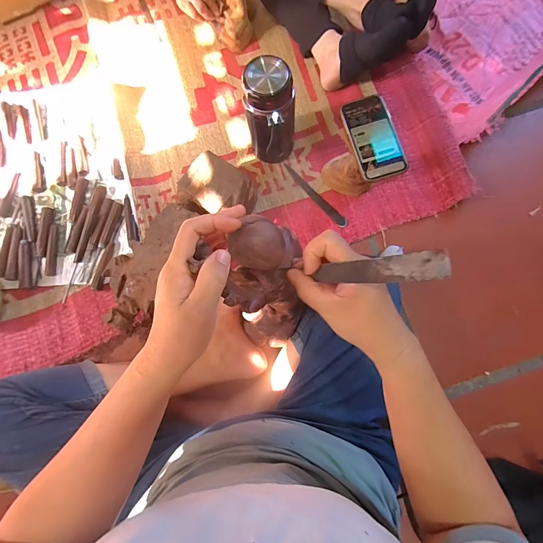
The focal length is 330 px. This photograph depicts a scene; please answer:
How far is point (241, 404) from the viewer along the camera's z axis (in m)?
0.615

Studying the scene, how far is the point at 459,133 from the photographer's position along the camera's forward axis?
2.367 feet

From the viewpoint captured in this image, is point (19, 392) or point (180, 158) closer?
point (19, 392)

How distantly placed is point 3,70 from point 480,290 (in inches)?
47.92

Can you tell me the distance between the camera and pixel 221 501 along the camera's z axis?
0.843 ft

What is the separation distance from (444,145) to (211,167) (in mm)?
498

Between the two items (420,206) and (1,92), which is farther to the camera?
(1,92)

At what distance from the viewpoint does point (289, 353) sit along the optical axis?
59.6 centimetres

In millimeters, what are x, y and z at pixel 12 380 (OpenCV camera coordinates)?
(-383, 162, 502)

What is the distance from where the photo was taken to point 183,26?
2.711 feet

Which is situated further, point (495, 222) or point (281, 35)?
point (281, 35)

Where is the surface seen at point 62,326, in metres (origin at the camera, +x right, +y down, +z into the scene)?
(-0.434, 0.115, 0.701)

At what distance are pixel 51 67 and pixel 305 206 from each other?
716mm

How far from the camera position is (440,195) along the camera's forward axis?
0.702 meters

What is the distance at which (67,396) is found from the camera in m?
0.490

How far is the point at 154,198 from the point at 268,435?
552mm

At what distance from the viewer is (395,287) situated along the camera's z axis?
59.2 centimetres

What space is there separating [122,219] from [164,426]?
0.433 m

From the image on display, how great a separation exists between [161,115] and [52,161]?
26.2cm

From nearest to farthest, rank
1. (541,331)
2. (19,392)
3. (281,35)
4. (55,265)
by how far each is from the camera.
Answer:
(19,392) < (541,331) < (55,265) < (281,35)

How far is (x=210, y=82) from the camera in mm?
798

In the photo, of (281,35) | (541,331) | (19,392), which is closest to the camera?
(19,392)

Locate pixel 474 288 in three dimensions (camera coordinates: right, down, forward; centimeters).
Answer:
(42.2, 3.4, 68.2)
